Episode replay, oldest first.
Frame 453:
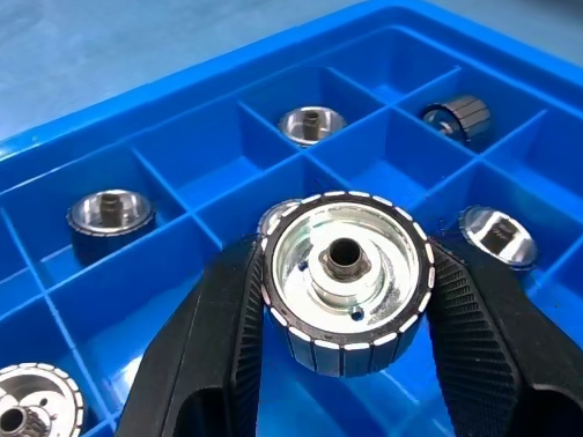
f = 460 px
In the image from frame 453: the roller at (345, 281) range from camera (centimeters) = 8.5
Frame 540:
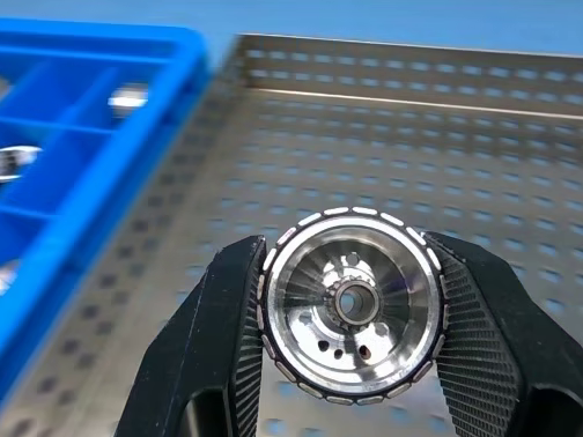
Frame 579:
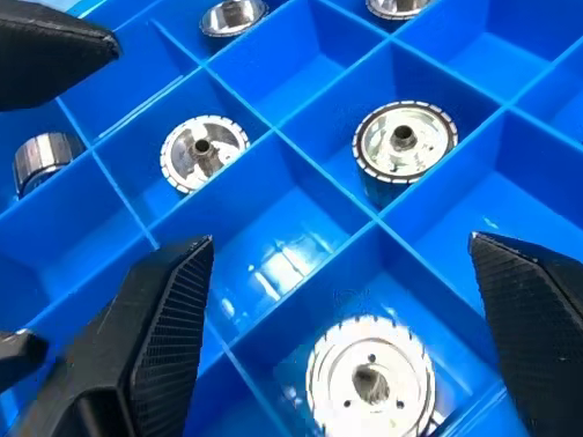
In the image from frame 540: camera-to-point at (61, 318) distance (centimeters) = 22.8
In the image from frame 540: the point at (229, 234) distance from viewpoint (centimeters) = 26.2
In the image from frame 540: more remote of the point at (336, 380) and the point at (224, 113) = point at (224, 113)
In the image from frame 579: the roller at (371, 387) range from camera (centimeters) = 15.5
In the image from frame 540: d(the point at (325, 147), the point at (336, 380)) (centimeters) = 23.4
